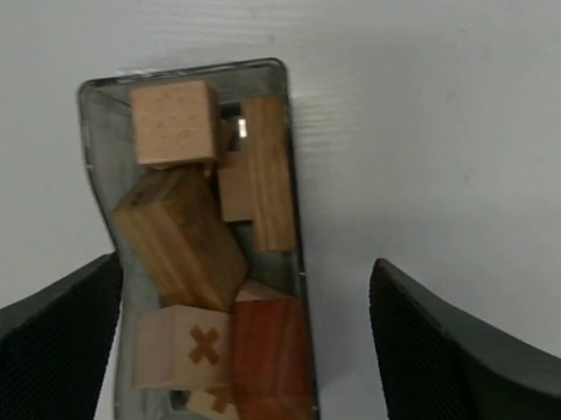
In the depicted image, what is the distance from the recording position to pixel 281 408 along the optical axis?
0.220m

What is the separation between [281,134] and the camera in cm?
20.6

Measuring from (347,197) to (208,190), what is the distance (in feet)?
0.234

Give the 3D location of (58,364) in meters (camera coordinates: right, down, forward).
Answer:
(-0.044, 0.031, 0.107)

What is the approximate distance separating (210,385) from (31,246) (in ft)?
0.399

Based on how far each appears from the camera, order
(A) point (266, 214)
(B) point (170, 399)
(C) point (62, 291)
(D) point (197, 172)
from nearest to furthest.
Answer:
(C) point (62, 291) < (A) point (266, 214) < (D) point (197, 172) < (B) point (170, 399)

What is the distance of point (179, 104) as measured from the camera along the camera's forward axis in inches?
8.14

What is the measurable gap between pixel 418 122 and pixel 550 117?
0.202ft

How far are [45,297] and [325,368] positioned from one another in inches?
7.36

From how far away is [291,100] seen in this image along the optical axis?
0.266 m

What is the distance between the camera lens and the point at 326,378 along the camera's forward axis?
0.273m

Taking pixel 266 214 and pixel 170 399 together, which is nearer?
pixel 266 214

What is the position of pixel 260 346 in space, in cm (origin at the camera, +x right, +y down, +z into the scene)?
(-0.8, 5.6, 22.7)

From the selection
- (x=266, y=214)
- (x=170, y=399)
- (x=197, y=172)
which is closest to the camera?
(x=266, y=214)

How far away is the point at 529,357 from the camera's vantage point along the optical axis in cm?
8.4

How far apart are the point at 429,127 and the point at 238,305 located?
0.123 meters

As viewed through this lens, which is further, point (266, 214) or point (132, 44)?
point (132, 44)

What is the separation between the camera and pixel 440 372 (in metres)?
0.092

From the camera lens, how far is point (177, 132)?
208mm

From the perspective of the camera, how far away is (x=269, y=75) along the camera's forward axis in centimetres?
21.3

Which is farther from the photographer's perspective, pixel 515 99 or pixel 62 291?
pixel 515 99

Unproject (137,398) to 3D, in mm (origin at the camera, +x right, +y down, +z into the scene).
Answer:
(-63, 83, 241)
